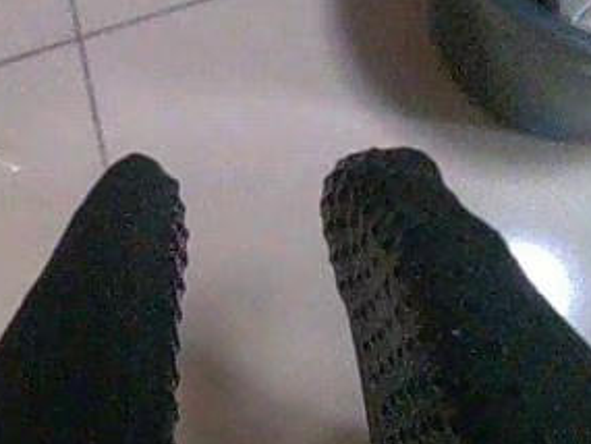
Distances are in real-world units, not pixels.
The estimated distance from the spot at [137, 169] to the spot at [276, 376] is 52 cm.
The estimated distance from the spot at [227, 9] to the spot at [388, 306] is 58 cm.
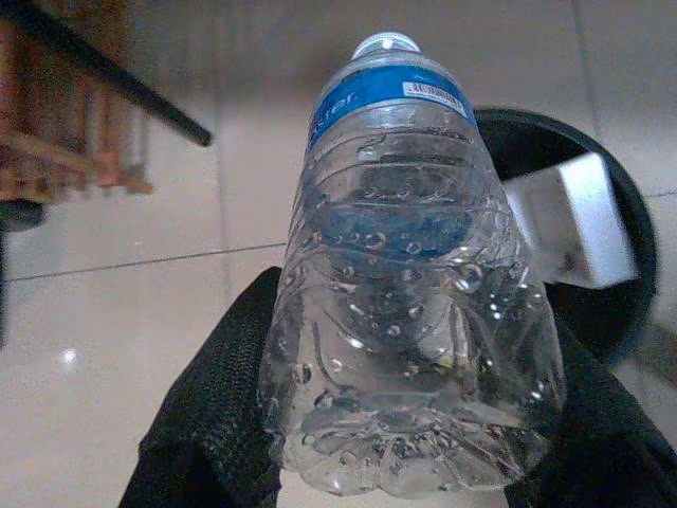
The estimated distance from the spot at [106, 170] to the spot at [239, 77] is 25 cm.
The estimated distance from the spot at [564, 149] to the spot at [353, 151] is 31 cm.
